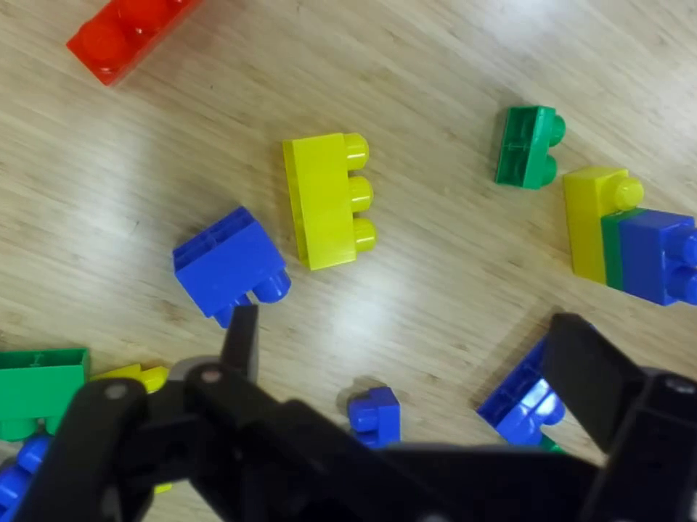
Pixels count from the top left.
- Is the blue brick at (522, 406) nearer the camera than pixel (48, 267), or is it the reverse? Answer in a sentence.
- Pixel (48, 267) is nearer.
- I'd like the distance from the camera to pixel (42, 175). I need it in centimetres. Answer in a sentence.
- That's 34.2 cm.
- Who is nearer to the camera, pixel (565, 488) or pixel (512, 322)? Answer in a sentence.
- Pixel (565, 488) is the nearer one.
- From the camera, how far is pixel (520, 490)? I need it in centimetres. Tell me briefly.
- Depth: 8.9 cm.
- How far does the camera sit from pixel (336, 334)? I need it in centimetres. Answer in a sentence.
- Pixel (336, 334) sits about 44.1 cm away.
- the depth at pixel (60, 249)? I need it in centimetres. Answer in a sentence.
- I'd say 35.6 cm.
